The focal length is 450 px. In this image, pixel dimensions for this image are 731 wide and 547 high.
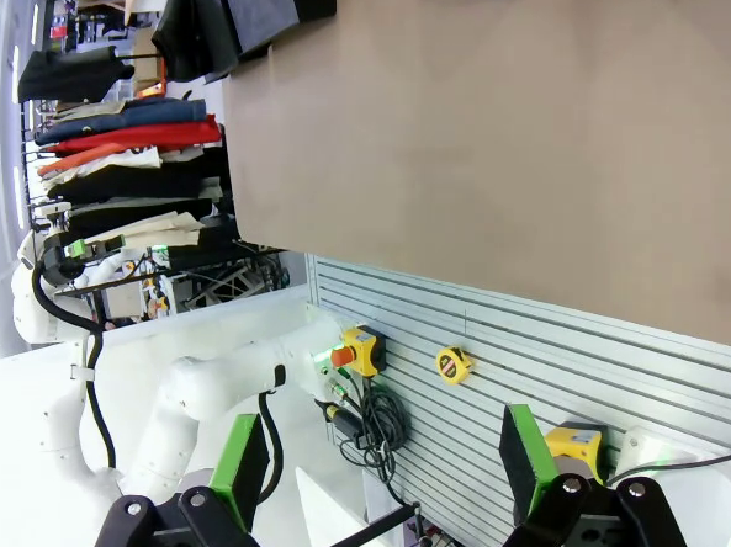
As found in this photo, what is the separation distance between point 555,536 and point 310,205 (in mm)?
693

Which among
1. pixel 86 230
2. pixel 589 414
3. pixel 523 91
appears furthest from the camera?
pixel 86 230

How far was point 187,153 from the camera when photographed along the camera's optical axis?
1.75 metres

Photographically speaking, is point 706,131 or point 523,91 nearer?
point 706,131

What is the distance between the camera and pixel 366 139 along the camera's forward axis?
57.7cm

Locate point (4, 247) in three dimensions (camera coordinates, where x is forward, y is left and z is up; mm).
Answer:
(3526, 3711, 312)

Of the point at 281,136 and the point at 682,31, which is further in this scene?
the point at 281,136

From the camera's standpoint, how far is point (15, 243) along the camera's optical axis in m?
3.65

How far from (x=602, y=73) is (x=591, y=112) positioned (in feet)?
0.12

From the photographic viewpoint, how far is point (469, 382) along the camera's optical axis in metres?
0.71

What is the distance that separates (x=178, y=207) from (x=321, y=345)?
1.17 meters

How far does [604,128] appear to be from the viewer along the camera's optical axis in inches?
12.45

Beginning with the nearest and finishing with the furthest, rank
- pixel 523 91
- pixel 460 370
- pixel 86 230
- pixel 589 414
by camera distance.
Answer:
1. pixel 523 91
2. pixel 589 414
3. pixel 460 370
4. pixel 86 230

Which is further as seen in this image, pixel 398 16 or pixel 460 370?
pixel 460 370

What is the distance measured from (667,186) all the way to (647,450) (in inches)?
13.81

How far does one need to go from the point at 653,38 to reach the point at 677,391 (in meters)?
0.38

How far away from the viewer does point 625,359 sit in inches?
18.50

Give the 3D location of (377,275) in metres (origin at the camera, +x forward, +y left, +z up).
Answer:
(0.867, -0.024, -0.003)

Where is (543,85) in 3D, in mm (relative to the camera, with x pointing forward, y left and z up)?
(354, -157, 169)

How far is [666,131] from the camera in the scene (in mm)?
273

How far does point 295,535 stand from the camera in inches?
59.62

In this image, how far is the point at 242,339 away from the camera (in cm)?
205.3

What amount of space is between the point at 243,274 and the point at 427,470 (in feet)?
9.72
